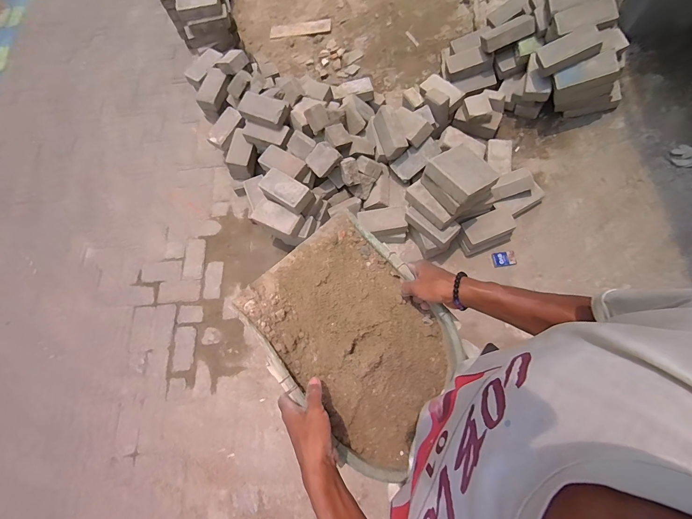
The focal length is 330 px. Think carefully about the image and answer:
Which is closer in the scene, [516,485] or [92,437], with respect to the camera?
[516,485]

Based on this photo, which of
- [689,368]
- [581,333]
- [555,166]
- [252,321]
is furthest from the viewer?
[555,166]

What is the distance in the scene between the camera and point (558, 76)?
1.34 meters

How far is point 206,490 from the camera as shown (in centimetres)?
125.5

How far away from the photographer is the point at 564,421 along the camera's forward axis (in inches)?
8.24

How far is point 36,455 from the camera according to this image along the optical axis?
1.34m

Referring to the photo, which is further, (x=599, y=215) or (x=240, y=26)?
(x=240, y=26)

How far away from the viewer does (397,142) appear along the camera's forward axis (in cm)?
137.6

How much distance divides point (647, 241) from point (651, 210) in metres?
0.12

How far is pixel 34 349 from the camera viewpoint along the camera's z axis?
1.49m

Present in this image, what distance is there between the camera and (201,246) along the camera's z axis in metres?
1.60

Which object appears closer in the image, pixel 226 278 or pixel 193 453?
pixel 193 453

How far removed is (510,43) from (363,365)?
159.6 centimetres

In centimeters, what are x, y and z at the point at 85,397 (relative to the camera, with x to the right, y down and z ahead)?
(-109.3, 57.7, 140.1)

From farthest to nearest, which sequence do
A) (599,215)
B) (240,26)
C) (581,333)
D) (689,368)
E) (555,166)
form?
(240,26), (555,166), (599,215), (581,333), (689,368)

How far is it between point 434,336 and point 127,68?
2365 mm

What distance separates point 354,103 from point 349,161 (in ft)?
1.22

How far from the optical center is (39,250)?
1646mm

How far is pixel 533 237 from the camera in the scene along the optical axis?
1376 mm

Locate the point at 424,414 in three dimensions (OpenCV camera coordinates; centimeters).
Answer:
(10.1, 19.9, 43.0)

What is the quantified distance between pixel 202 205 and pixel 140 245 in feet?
1.12

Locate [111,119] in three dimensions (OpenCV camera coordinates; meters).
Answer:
(-1.310, -0.778, 1.863)

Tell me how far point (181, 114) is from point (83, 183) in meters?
0.62
